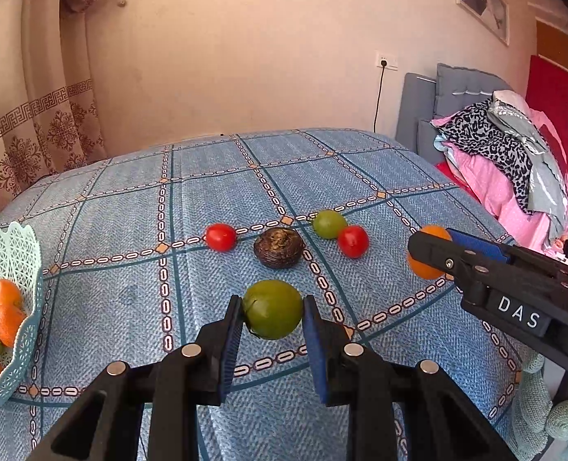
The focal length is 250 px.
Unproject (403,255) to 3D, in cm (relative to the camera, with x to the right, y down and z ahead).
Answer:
(11.9, 2.3, 23.0)

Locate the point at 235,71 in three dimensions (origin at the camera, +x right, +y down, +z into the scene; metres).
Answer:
(-0.213, -0.738, 0.982)

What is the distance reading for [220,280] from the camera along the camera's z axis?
0.654 feet

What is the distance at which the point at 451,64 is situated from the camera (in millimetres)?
1254

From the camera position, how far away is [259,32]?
2.929ft

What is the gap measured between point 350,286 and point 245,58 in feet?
3.781

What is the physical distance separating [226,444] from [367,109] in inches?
62.12

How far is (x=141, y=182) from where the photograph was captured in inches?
12.04

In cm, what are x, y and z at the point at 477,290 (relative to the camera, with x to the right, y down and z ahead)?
(8.1, 2.3, 8.0)

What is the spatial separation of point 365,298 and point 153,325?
16.7 centimetres

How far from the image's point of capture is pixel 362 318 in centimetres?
18.0

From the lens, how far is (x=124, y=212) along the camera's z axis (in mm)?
250

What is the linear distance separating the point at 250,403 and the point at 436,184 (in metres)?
0.384

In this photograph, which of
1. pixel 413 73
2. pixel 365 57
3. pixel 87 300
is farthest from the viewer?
pixel 413 73

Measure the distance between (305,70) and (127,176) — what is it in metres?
1.103

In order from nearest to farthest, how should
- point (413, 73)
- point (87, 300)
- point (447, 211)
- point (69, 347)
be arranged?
point (69, 347) → point (87, 300) → point (447, 211) → point (413, 73)

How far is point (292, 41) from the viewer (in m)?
0.964

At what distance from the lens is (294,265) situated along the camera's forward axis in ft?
0.709

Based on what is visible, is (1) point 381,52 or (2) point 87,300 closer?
(2) point 87,300

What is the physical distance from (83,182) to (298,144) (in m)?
0.369

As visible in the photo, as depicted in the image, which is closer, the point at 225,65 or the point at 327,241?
the point at 327,241

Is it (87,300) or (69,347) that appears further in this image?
(87,300)

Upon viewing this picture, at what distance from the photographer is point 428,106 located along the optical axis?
127.2 cm
